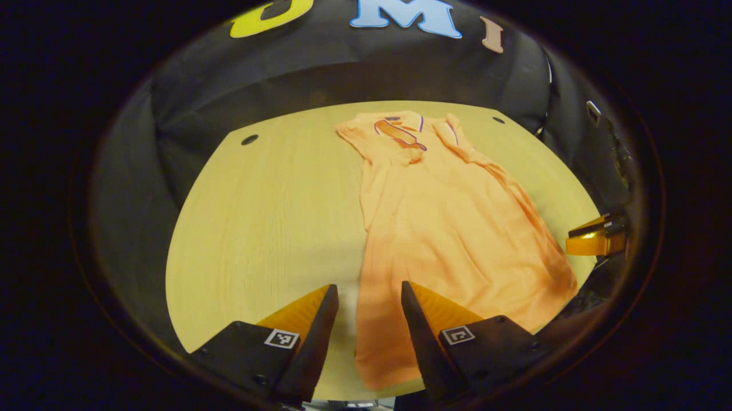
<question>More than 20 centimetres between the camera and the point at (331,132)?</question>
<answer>yes</answer>
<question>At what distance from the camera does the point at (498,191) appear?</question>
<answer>25.4 centimetres</answer>
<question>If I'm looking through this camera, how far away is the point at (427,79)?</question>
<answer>45.6 centimetres</answer>
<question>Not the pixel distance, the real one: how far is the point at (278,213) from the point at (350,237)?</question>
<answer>11.6 centimetres</answer>
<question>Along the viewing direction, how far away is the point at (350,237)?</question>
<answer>21.5 centimetres</answer>
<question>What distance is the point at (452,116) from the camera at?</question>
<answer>36.8 centimetres</answer>
